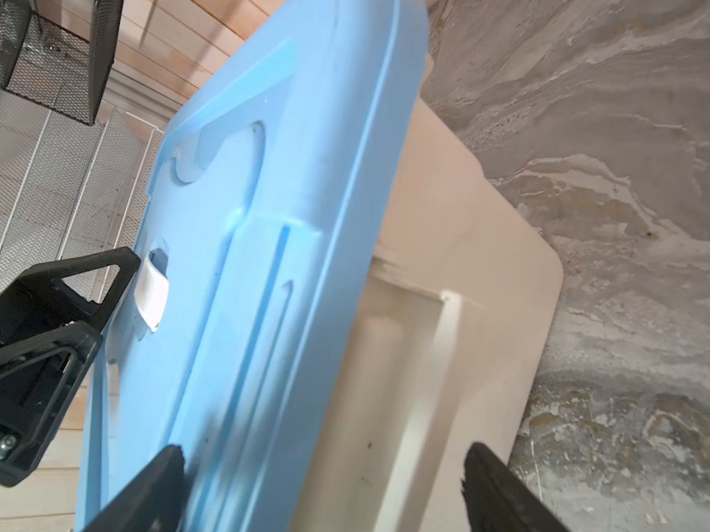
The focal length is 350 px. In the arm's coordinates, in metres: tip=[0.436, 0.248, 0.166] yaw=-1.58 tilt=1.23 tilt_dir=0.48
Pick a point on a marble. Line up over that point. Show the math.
Marble: pixel (639, 85)
Going straight down, the gripper lands at: (319, 462)
Error right in the picture: about 0.093 m
Error up in the picture: about 0.167 m
Picture right, in the arm's axes = (cos(yaw), sin(yaw)) = (cos(-1.58), sin(-1.58)) = (-0.009, -1.000)
Picture up, in the arm's axes = (-sin(yaw), cos(yaw)) = (1.000, -0.009)
Move = error right * picture right + error up * picture up = 0.093 * (-0.009, -1.000) + 0.167 * (1.000, -0.009) = (0.166, -0.095) m
Target = tip + move = (0.436, 0.248) + (0.166, -0.095) = (0.602, 0.153) m
Distance to move = sqrt(0.166^2 + (-0.095)^2) = 0.191 m
Already lined up (within 0.02 m)? 0.191 >= 0.02, so no
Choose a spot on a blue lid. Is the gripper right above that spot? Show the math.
Blue lid: pixel (275, 164)
Going straight down, the gripper lands at: (319, 462)
Error right in the picture: about 0.025 m, after correcting for the viewing angle (in raw pixels, the point is left of the landing spot)
Error up in the picture: about 0.062 m
Picture right, in the arm's axes = (cos(yaw), sin(yaw)) = (cos(-1.58), sin(-1.58)) = (-0.009, -1.000)
Picture up, in the arm's axes = (-sin(yaw), cos(yaw)) = (1.000, -0.009)
Move = error right * picture right + error up * picture up = 0.025 * (-0.009, -1.000) + 0.062 * (1.000, -0.009) = (0.062, -0.026) m
Target = tip + move = (0.436, 0.248) + (0.062, -0.026) = (0.498, 0.222) m
Distance to move = sqrt(0.062^2 + (-0.026)^2) = 0.067 m
Lined up (within 0.02 m)? 0.067 >= 0.02, so no
